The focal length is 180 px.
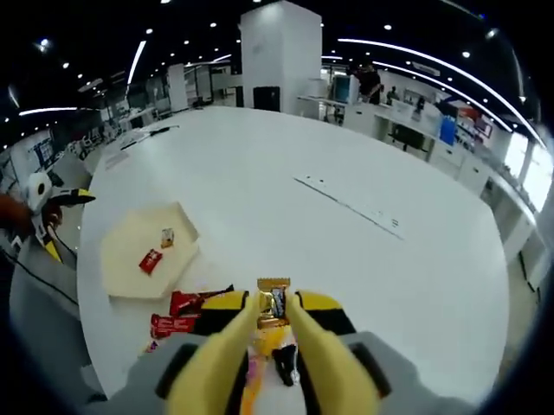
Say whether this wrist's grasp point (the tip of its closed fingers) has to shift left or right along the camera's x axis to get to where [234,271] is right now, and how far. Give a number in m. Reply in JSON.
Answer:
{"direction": "left", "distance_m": 0.068}

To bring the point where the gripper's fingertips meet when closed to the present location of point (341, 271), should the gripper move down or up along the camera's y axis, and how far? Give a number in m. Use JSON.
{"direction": "down", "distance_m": 0.034}

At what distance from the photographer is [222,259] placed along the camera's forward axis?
0.269 meters

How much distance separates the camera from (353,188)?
41.1cm

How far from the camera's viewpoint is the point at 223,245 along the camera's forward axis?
0.291 meters

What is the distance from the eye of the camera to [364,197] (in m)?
0.387

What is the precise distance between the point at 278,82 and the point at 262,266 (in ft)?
9.651

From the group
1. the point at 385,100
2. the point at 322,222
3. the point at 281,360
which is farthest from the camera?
the point at 385,100

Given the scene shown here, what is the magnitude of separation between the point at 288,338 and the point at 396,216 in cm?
33.1

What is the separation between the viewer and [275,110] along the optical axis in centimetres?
252.4

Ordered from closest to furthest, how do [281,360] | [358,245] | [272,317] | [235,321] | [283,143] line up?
[235,321] → [272,317] → [281,360] → [358,245] → [283,143]

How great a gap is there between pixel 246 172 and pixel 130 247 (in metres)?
0.336

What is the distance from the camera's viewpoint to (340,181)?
0.434m

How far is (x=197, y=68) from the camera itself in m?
4.550

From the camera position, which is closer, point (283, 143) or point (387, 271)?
point (387, 271)

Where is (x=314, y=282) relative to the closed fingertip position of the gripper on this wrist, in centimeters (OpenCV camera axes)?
(4.8, 4.4, 11.2)

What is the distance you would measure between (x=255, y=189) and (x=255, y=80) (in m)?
3.111

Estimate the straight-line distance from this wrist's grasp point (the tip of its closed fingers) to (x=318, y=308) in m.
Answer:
0.047

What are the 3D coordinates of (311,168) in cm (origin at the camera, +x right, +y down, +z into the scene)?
(10.6, -12.3, 48.8)

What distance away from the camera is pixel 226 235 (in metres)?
0.307

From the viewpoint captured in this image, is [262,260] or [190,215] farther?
[190,215]

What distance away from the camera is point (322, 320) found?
0.072m

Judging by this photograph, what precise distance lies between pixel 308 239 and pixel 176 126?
117.2cm

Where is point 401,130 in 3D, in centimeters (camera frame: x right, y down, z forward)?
(206.6, -131.4, 217.9)

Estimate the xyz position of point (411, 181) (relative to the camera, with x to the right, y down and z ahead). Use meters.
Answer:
(0.446, -0.101, 0.456)

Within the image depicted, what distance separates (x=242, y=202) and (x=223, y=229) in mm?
80

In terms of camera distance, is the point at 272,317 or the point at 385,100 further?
the point at 385,100
